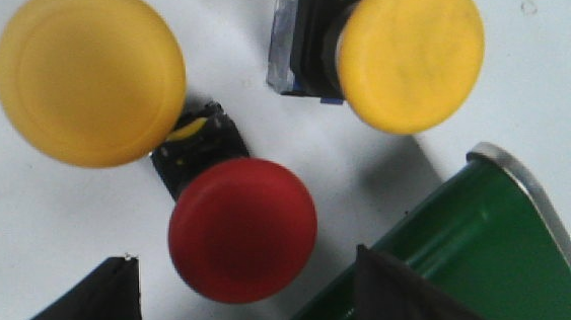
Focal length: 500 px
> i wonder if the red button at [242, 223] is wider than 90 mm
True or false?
False
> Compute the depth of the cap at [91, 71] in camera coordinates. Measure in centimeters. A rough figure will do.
Somewhere near 10 cm.
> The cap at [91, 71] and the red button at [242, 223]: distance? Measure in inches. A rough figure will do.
Best guess: 2 in.
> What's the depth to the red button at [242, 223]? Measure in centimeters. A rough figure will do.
It's 12 cm away.
